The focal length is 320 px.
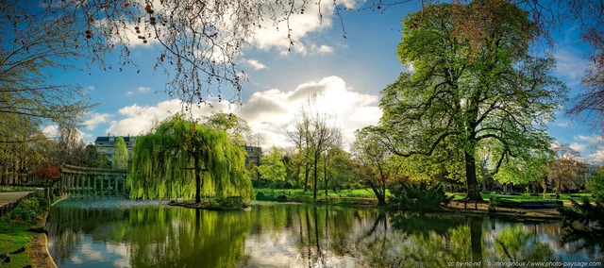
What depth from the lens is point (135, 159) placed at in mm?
22734

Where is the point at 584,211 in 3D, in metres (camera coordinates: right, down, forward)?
(12.63, 3.48, 14.13)

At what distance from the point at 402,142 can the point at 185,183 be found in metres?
16.4

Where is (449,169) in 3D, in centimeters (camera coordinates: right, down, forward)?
(1148, 275, 2458)

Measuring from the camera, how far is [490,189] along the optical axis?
57656 millimetres

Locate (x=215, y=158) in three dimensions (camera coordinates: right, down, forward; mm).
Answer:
(-6606, 1841, 24188)

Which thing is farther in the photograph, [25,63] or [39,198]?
[39,198]

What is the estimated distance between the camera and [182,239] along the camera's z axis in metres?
12.0

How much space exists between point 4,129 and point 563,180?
49.4m

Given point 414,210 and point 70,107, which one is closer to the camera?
point 70,107

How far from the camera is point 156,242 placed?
11.5 m

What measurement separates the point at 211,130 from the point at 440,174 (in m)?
21.8

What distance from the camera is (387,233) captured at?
13.4m

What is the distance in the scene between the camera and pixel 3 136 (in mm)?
11781

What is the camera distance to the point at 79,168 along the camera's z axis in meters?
39.0

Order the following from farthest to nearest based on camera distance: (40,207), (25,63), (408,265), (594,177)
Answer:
(40,207)
(594,177)
(25,63)
(408,265)

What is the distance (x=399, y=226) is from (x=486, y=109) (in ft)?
37.4

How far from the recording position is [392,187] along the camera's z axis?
2408cm

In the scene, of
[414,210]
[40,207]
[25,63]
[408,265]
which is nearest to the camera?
[408,265]

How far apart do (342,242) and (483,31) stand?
9033 mm

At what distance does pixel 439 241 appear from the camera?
11.6 m

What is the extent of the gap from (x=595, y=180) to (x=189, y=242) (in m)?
17.6

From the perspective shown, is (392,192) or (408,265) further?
(392,192)
